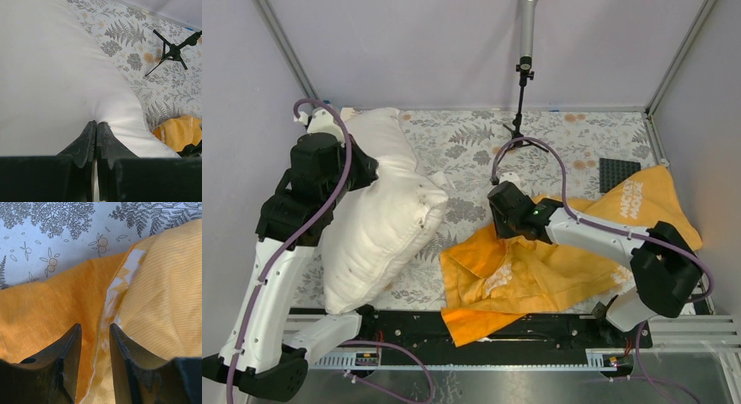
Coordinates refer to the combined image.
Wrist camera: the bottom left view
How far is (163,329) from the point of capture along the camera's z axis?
0.520 feet

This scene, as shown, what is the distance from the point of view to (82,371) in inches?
6.56

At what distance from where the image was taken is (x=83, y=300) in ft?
0.588

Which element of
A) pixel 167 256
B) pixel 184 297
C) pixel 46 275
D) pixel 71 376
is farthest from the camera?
pixel 46 275

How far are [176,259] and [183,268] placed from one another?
1.1 centimetres

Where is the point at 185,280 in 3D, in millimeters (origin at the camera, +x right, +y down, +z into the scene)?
(75, -20, 163)

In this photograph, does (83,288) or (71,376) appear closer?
(71,376)

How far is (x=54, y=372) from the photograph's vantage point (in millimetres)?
58

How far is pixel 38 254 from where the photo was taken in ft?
0.682

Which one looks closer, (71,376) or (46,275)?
(71,376)

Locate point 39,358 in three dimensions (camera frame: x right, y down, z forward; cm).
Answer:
(-2.6, 2.4, 7.6)

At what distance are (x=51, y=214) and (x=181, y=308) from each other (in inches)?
6.59

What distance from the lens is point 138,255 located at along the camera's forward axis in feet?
0.495

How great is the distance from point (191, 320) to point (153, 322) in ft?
0.144

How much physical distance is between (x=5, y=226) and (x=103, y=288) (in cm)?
13.6

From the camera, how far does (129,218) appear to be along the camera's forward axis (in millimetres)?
193

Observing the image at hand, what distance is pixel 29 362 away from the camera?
7.1 cm
